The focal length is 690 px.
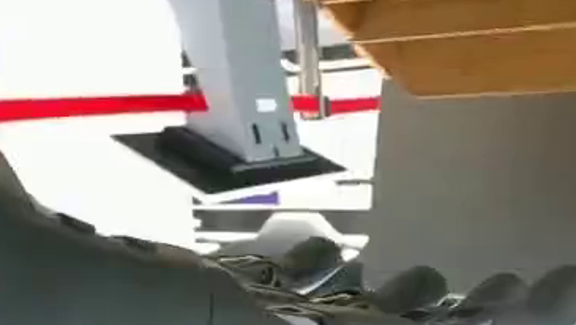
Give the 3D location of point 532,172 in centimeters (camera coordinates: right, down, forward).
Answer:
(12.4, 0.6, 33.2)

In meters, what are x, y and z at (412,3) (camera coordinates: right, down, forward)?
(0.041, -0.052, 0.220)

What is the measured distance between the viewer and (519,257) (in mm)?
323

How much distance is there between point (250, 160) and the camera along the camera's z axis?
1.533 metres

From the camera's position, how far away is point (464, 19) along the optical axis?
212 mm

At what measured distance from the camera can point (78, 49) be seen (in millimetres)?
3294

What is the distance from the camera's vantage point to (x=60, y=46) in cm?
327.7

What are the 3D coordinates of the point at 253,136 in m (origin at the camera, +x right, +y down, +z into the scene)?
(-0.068, -0.059, 1.541)

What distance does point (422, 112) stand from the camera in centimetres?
37.4

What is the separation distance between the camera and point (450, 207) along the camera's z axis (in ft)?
1.147

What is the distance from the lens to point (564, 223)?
1.038 feet

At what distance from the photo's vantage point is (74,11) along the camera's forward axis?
10.808 ft
